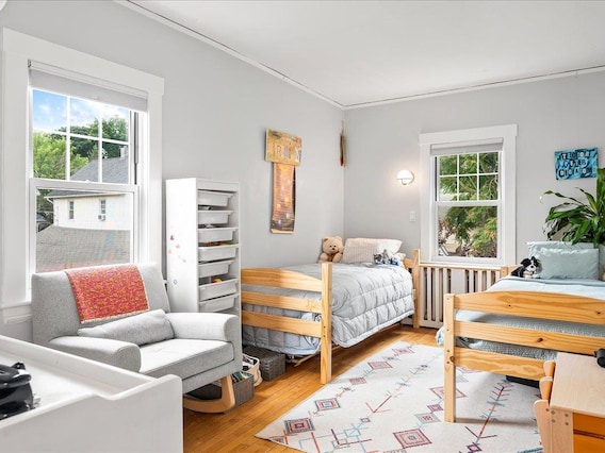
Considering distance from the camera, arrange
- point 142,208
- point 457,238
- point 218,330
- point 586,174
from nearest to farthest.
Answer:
1. point 218,330
2. point 142,208
3. point 586,174
4. point 457,238

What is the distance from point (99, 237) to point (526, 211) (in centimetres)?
378

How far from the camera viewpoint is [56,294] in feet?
7.78

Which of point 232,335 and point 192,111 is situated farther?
point 192,111

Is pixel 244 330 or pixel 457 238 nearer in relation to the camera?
pixel 244 330

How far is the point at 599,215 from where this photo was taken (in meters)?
3.79

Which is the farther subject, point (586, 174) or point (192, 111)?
point (586, 174)

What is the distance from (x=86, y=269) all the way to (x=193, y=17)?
70.5 inches

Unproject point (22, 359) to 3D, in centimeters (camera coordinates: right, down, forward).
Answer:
(-89, 43, 148)

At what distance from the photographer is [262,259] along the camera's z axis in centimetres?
411

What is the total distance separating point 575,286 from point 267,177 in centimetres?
262

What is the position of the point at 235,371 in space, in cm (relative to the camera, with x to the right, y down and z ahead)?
(-38, 83, 263)

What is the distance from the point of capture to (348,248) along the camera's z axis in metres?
4.87

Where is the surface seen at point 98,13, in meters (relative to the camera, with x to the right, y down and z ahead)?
(-1.21, -1.27, 2.75)

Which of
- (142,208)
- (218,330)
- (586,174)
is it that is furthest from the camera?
(586,174)

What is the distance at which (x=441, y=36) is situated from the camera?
132 inches

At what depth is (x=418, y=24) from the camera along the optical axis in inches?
125

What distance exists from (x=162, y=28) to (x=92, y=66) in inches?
26.7

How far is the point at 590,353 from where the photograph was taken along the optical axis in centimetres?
220

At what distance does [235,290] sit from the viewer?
10.9 feet

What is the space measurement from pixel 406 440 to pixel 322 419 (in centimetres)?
50

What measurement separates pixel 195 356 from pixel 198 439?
1.42 ft

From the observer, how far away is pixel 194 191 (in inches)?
117
